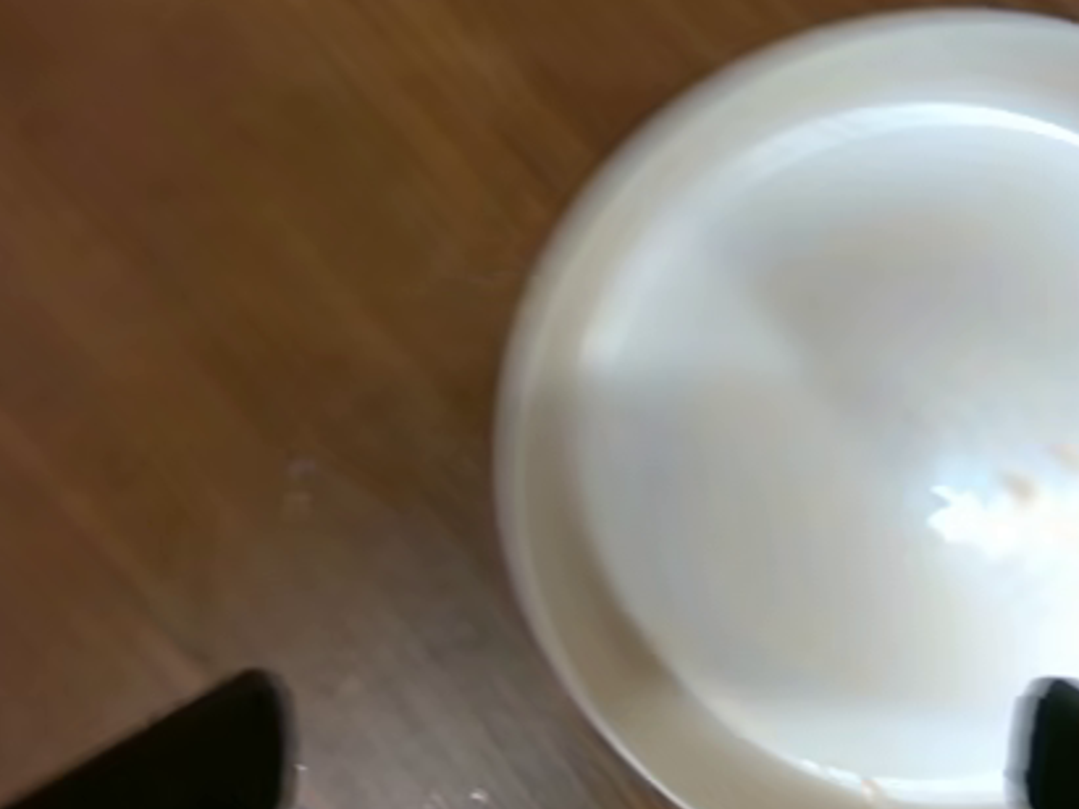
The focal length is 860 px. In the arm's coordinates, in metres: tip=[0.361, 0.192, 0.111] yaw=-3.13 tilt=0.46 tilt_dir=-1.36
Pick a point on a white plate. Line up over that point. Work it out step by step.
White plate: at (964, 413)
Going straight down, the gripper lands at: (696, 547)
Gap right in the image ≈ 0.064 m
Gap up in the image ≈ 0.034 m
Image right, in the arm's axes = (cos(yaw), sin(yaw)) = (cos(-3.13), sin(-3.13)) = (-1.000, -0.012)
Image up, in the arm's axes = (-sin(yaw), cos(yaw)) = (0.012, -1.000)
Move = gap right * image right + gap up * image up = 0.064 * (-1.000, -0.012) + 0.034 * (0.012, -1.000) = (-0.064, -0.035) m
Goal = tip + move = (0.361, 0.192) + (-0.064, -0.035) = (0.297, 0.157) m
Length of the move = sqrt((-0.064)^2 + (-0.035)^2) = 0.073 m
Lined up before the move (within 0.02 m)? 0.073 >= 0.02, so no
